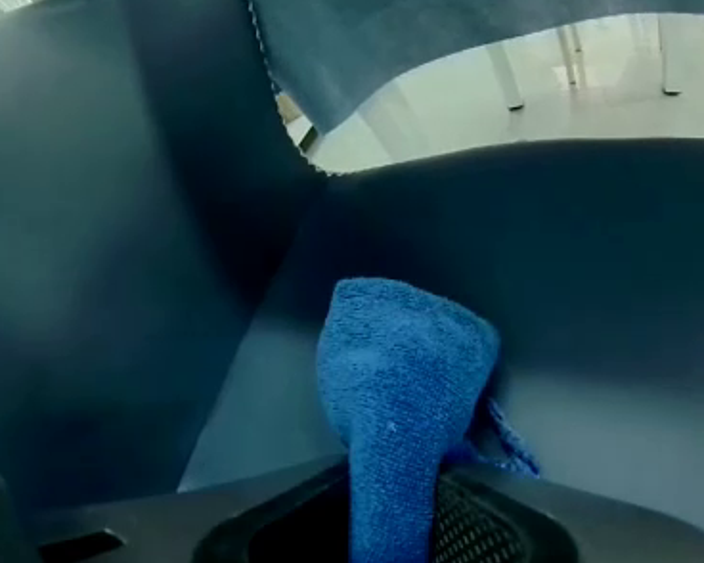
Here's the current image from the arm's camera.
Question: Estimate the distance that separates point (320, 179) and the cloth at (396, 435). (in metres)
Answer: 0.252 metres.

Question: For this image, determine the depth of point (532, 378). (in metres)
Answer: 0.097 metres.

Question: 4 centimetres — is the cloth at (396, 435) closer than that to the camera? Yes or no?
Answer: No.

